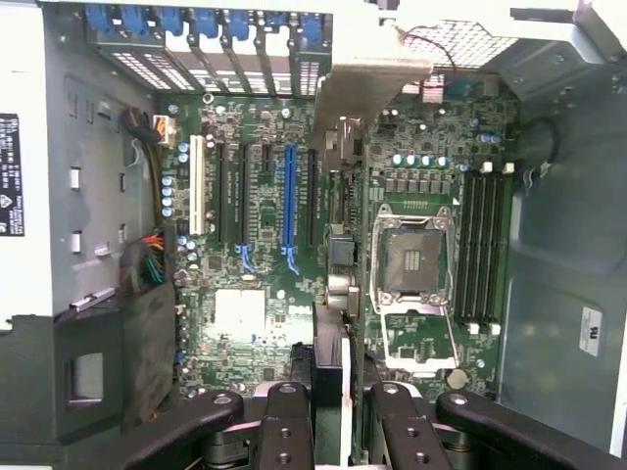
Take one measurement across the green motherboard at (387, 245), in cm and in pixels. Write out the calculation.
Real span ≈ 30.2 cm
Opposite edges: (178, 245), (506, 245)
Apparent span = 506 − 178 = 328 px
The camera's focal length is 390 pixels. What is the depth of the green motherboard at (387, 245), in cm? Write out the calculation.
Depth = focal length × real span / apparent span = 390 × 30.2 / 328 = 35.9 cm
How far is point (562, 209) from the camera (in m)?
0.287
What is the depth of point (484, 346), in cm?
37.0
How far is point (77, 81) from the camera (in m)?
0.228
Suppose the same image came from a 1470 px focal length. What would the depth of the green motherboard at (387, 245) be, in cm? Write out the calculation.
Depth = focal length × real span / apparent span = 1470 × 30.2 / 328 = 135.3 cm
